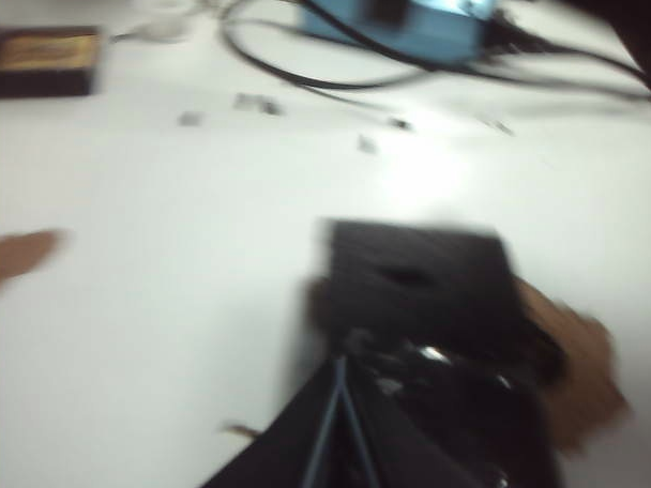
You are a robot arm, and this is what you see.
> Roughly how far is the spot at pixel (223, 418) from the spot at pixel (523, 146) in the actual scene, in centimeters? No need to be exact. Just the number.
26
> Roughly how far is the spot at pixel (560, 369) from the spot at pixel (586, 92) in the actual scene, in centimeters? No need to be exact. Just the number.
28
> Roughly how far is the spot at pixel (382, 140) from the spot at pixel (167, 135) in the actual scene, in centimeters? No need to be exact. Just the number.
13
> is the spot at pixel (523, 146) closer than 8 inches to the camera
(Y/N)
N
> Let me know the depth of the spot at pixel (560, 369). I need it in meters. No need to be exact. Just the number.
0.20
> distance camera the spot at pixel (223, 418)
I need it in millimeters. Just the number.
178
